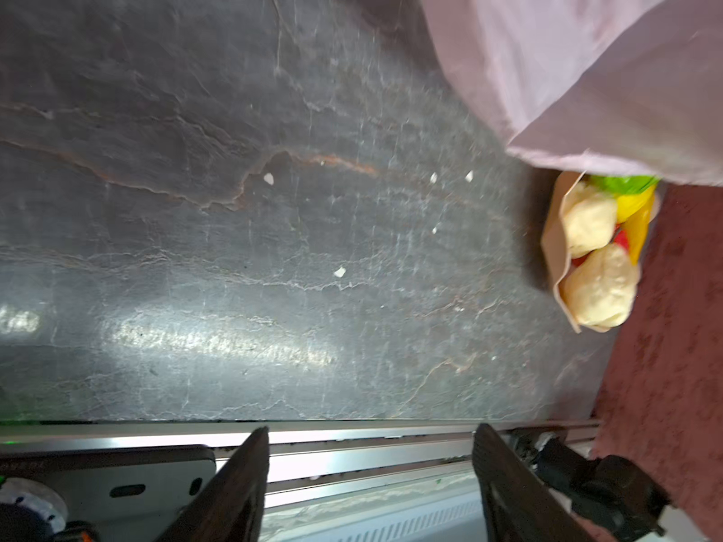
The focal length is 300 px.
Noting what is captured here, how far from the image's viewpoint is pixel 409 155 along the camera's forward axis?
24.8 cm

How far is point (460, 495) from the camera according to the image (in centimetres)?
39.1

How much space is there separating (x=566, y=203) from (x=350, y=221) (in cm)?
26.0

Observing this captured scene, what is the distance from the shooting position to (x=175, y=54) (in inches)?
6.20

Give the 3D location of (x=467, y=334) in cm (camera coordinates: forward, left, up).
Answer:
(33.9, -12.0, -6.7)

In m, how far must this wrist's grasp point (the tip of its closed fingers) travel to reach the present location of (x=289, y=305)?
0.14

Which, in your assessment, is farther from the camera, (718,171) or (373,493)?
(373,493)

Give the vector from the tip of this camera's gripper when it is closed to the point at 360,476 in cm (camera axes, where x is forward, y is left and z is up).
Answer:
(19.2, 0.3, -13.0)

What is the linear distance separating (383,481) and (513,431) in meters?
0.25

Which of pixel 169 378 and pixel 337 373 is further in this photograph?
pixel 337 373

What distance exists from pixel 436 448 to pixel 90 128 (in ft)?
1.25

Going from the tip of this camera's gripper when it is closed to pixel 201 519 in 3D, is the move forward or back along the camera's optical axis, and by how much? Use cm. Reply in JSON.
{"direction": "back", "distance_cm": 3.1}

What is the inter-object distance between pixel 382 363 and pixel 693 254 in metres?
0.79

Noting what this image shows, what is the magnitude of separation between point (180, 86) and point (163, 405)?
16.8 centimetres

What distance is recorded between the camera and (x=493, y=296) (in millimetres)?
352

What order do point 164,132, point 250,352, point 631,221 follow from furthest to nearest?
1. point 631,221
2. point 250,352
3. point 164,132

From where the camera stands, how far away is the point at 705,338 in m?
0.58

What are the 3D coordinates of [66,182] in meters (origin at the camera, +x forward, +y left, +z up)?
(0.146, 0.137, 0.038)

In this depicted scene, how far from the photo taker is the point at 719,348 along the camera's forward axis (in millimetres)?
564

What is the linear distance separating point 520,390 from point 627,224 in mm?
252

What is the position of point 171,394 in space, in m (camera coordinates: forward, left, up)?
(0.188, 0.114, -0.069)

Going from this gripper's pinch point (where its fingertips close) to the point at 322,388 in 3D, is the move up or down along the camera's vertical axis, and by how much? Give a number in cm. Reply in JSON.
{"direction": "down", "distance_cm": 3.7}

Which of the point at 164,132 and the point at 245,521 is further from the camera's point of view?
the point at 164,132

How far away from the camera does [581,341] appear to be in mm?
531

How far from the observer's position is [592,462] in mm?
402

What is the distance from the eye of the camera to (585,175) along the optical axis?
13.17 inches

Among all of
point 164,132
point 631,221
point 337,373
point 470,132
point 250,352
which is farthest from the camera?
point 631,221
